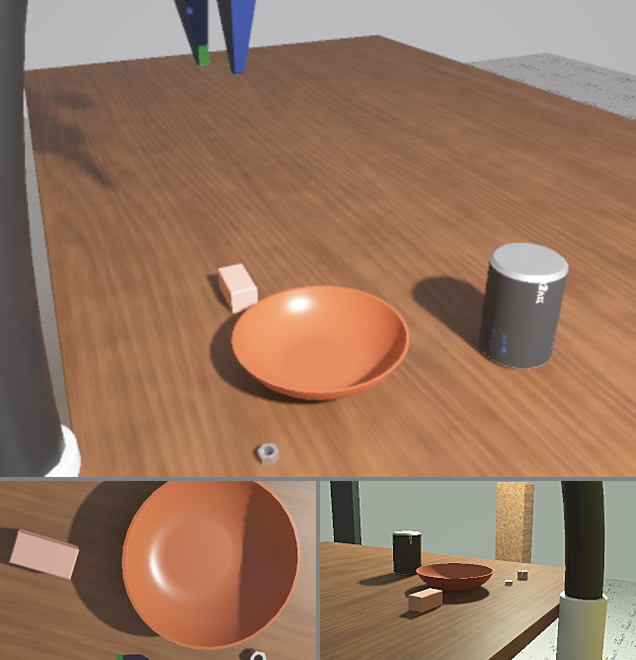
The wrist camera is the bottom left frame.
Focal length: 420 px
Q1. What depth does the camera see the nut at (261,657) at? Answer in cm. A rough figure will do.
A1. 50 centimeters

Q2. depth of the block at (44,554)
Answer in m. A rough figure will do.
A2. 0.39 meters

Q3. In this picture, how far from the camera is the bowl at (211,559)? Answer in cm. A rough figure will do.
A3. 46 centimeters

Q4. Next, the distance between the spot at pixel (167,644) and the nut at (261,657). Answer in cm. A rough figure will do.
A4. 10 centimeters

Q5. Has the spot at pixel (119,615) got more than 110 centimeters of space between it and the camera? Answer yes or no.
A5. no

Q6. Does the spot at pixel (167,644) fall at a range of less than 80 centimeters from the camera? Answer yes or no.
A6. yes

